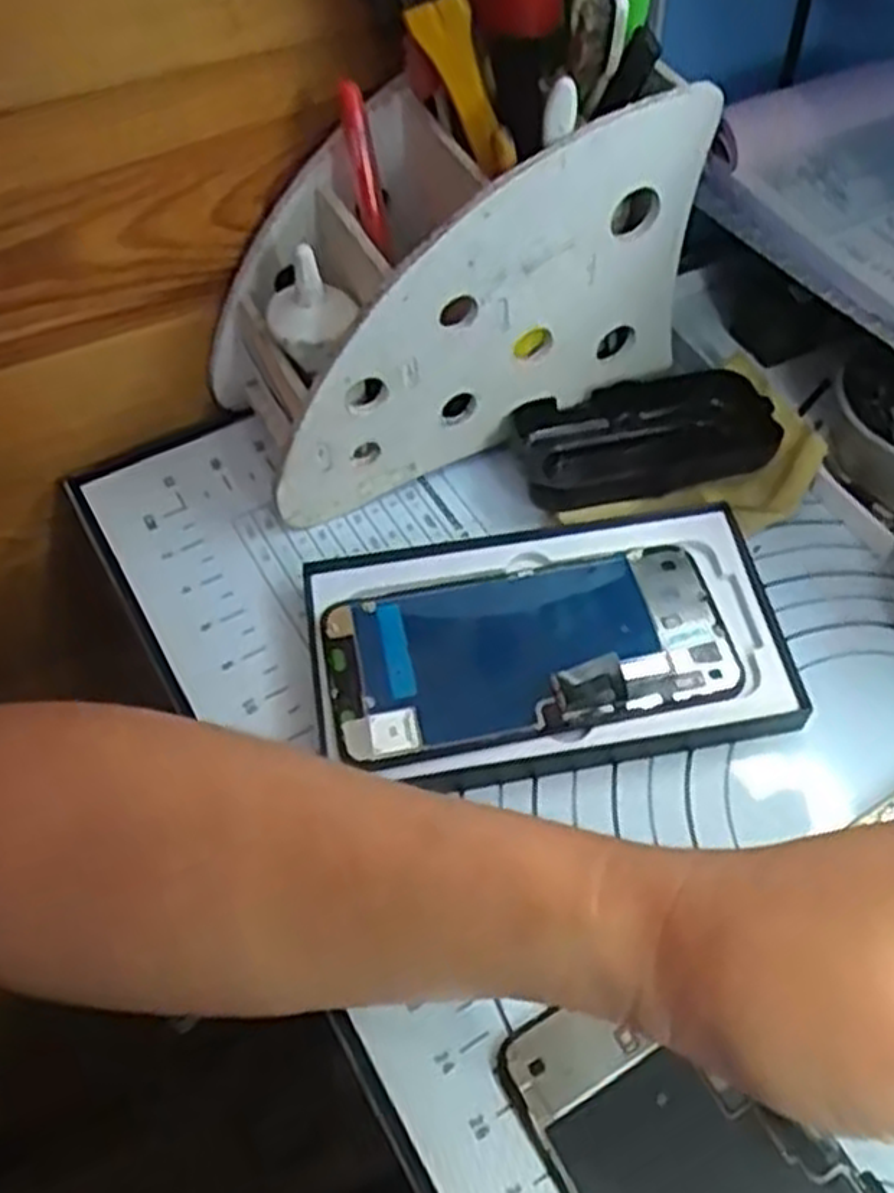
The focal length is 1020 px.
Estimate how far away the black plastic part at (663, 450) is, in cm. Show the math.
Opposite edges: (517, 459), (774, 418)
Actual span ≈ 11.0 cm
Apparent span = sqrt((774 - 517)^2 + (459 - 418)^2) = 260 px
Depth = focal length * actual span / apparent span = 1020 * 11.0 / 260 = 43.2 cm
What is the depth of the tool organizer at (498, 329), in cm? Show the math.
Opposite edges: (211, 349), (718, 120)
Actual span ≈ 22.3 cm
Apparent span = sqrt((718 - 211)^2 + (349 - 120)^2) = 556 px
Depth = focal length * actual span / apparent span = 1020 * 22.3 / 556 = 40.9 cm
